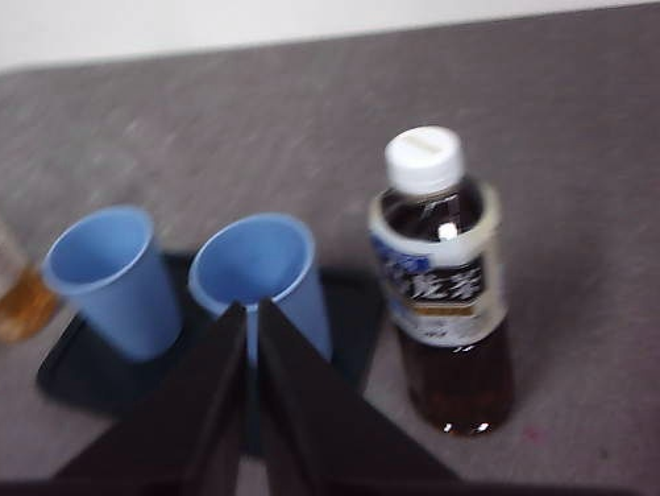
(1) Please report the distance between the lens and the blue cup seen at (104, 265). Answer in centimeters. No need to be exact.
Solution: 48 cm.
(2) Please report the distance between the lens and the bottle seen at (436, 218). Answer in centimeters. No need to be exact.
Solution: 28 cm.
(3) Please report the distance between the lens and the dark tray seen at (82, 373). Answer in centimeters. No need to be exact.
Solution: 49 cm.
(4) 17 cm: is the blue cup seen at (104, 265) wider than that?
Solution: No.
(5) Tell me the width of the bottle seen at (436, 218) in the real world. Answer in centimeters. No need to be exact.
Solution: 6 cm.
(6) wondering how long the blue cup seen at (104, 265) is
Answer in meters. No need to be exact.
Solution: 0.12 m.
